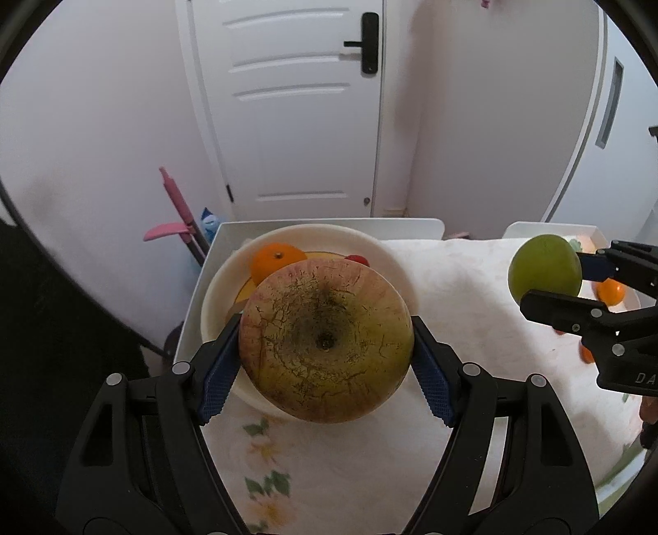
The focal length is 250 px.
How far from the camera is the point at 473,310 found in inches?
9.20

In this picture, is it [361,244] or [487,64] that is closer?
[361,244]

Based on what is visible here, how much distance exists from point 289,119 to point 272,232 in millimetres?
897

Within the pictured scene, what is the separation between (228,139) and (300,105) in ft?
1.194

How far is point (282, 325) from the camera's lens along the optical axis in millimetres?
87

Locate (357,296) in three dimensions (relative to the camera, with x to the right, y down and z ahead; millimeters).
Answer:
(11, 17, 92)

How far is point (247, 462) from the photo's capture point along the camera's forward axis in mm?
142

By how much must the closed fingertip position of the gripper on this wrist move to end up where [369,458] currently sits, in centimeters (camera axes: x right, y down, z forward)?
(3.3, 12.8, 1.7)

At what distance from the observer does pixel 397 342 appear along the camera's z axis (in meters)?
0.086

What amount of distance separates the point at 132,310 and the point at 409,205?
130.0 centimetres

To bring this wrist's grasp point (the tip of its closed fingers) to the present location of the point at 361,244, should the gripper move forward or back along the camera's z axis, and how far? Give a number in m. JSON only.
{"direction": "forward", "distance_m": 0.135}

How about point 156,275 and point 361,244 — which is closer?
point 361,244

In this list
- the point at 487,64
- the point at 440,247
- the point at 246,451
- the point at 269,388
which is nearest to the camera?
the point at 269,388

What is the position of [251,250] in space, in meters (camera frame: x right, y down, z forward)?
(-0.079, -0.002, 0.256)

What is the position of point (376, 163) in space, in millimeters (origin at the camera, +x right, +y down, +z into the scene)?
(233, -419, 1141)

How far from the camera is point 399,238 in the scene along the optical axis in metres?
0.295

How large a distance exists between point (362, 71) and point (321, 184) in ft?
1.947

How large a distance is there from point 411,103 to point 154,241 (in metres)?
1.124

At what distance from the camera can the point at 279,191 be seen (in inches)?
49.46

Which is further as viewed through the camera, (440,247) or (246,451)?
(440,247)

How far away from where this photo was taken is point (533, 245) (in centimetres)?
11.5

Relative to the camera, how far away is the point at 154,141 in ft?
2.136

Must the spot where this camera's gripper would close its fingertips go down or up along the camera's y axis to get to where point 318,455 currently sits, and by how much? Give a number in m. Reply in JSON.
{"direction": "down", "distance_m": 0.125}

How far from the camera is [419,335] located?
9.6 centimetres

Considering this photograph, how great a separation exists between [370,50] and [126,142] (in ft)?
2.946

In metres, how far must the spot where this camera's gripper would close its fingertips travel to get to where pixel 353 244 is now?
0.148

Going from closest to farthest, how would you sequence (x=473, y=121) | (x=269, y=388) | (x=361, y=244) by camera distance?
1. (x=269, y=388)
2. (x=361, y=244)
3. (x=473, y=121)
